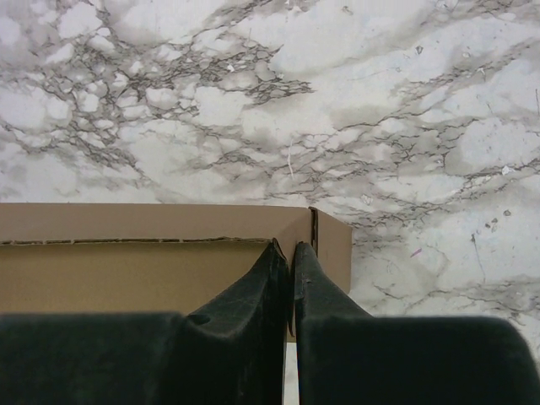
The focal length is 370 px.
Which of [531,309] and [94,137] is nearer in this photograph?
[531,309]

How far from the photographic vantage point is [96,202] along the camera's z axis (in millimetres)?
425

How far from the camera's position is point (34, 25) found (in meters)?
0.460

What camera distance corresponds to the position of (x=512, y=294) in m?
0.292

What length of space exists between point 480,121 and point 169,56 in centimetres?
32.0

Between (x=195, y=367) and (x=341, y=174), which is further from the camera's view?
(x=341, y=174)

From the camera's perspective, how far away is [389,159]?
328 mm

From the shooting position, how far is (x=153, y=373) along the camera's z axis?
33 mm

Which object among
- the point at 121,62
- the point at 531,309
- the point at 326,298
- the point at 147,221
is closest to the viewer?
the point at 326,298

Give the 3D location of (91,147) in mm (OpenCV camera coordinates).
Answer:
(-198, -62, 429)

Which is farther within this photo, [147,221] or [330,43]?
[330,43]

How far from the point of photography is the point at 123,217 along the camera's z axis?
0.635 feet

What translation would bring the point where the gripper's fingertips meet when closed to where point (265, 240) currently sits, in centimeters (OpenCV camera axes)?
(-1.1, -0.3, 0.8)

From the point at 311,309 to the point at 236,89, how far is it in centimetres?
33.1

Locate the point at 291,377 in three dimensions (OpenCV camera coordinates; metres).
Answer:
(0.021, 0.168, 0.348)

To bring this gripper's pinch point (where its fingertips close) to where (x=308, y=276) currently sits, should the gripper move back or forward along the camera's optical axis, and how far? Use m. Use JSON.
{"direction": "back", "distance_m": 0.046}

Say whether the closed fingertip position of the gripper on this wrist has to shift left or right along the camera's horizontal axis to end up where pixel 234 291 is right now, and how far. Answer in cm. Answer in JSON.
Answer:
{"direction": "left", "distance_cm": 1.8}

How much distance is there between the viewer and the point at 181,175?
393mm

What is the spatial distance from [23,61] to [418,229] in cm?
49.1

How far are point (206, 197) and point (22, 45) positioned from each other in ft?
0.999

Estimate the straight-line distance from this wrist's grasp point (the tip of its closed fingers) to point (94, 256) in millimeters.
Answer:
102

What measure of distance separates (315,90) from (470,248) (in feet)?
0.666

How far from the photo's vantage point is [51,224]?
0.189 m

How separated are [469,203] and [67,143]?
1.416 ft

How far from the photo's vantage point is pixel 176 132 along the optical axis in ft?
1.301

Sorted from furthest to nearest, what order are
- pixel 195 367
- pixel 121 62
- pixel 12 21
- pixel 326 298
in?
pixel 12 21 → pixel 121 62 → pixel 326 298 → pixel 195 367

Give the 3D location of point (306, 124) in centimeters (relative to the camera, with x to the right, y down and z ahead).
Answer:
(3.6, -7.5, 35.3)
